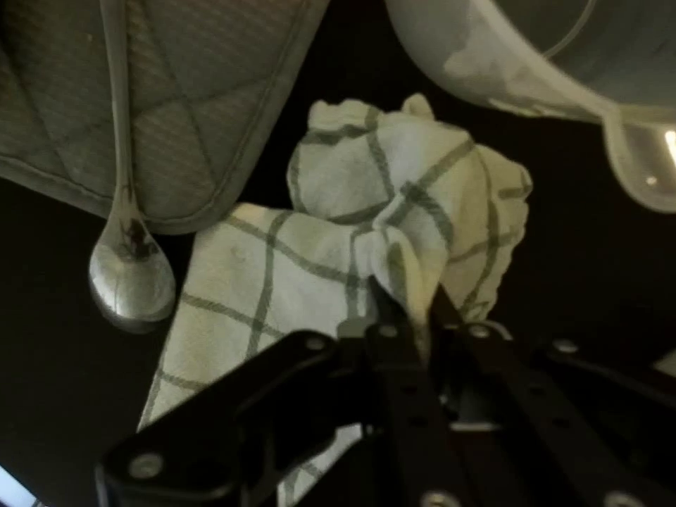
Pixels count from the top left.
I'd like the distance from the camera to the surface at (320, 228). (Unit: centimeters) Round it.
About 19 centimeters from the camera.
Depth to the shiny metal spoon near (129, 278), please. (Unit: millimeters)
It's 202 millimeters away.
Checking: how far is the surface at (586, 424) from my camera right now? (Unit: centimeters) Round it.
It's about 9 centimeters away.
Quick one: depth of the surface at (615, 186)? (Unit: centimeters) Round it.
23 centimeters, roughly.
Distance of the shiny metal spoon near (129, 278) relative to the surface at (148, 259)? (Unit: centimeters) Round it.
It's about 1 centimeter.
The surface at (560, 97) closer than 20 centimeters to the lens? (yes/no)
Yes.
